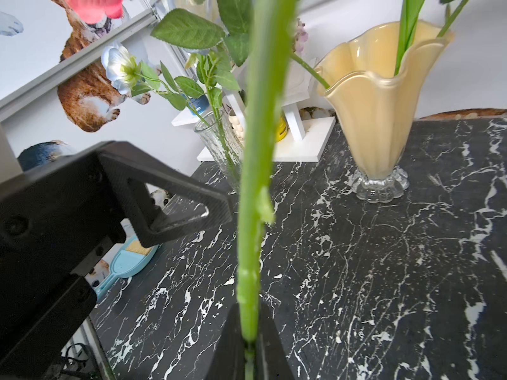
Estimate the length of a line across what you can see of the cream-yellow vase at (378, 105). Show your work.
True span ≈ 13.6 cm
Opposite edges: (318, 88), (413, 116)
Apparent span = sqrt((413 - 318)^2 + (116 - 88)^2) = 99 px
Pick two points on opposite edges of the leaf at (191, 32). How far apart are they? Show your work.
True span ≈ 4.9 cm
Opposite edges: (161, 20), (217, 42)
Apparent span = sqrt((217 - 161)^2 + (42 - 20)^2) = 60 px
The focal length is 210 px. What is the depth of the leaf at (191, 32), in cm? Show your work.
Distance = focal length * true span / apparent span = 210 * 4.9 / 60 = 17.1 cm
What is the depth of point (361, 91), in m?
0.247
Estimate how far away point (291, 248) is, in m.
0.403
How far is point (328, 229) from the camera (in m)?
0.392
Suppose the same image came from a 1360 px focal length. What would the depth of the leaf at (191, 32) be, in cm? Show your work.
Distance = focal length * true span / apparent span = 1360 * 4.9 / 60 = 111.1 cm
